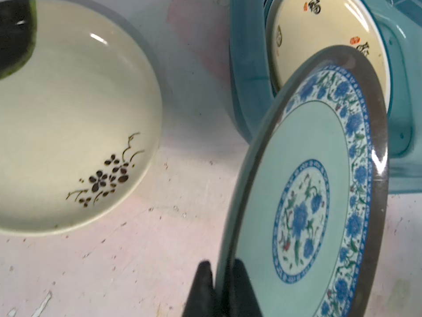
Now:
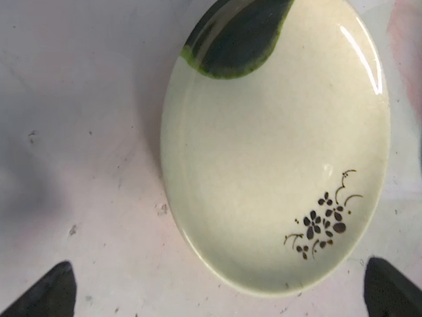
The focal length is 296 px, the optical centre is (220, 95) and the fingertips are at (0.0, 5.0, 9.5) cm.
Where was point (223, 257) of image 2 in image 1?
out of view
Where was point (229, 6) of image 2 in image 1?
out of view
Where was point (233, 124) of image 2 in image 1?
out of view
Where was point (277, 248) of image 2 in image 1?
[58, 202]
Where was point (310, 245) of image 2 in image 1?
[94, 196]
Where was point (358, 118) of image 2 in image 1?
[132, 91]
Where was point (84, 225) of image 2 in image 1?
out of view
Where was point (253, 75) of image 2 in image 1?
[13, 77]
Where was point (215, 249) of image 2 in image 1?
out of view
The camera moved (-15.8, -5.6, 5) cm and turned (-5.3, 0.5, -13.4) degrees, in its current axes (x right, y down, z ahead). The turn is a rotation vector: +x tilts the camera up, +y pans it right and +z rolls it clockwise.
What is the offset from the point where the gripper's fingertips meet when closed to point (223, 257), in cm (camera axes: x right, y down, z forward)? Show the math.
Same point in image 1: out of view, so can't triangulate
Depth ~ 14.2 cm
Right of the camera ~ 0.2 cm
Down from the camera ~ 7.2 cm
From the fingertips = (right, down, depth) - fingertips = (0.2, 7.2, 14.2) - (0.0, 5.0, 9.5) = (0.2, 2.2, 4.7) cm
Would the fingertips close on that exact spot? no
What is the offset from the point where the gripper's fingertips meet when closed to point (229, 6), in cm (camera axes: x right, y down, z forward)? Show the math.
Same point in image 1: out of view, so can't triangulate
Depth ~ 14.4 cm
Right of the camera ~ 0.4 cm
Down from the camera ~ -4.0 cm
From the fingertips = (right, down, depth) - fingertips = (0.4, -4.0, 14.4) - (0.0, 5.0, 9.5) = (0.4, -9.0, 4.9) cm
Would the fingertips close on that exact spot? no
